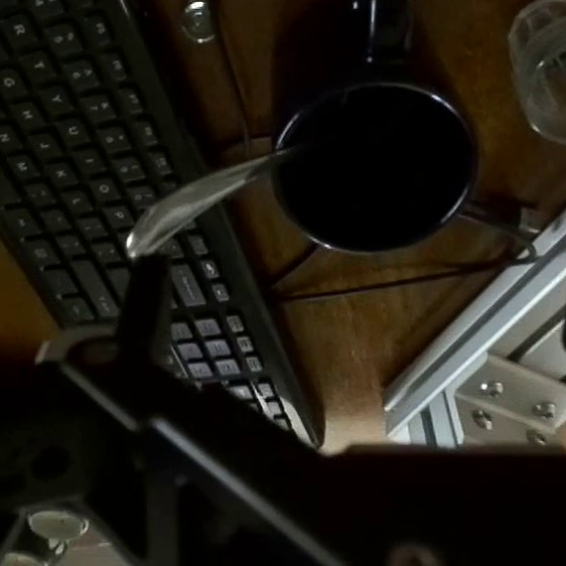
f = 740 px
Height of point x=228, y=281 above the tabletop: 2 centimeters.
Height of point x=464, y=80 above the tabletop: 0 centimeters.
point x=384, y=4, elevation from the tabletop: 7 centimeters.
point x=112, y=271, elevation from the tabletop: 2 centimeters.
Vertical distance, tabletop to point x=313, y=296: 0 centimeters.
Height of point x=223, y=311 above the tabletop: 2 centimeters.
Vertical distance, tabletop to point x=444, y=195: 9 centimeters.
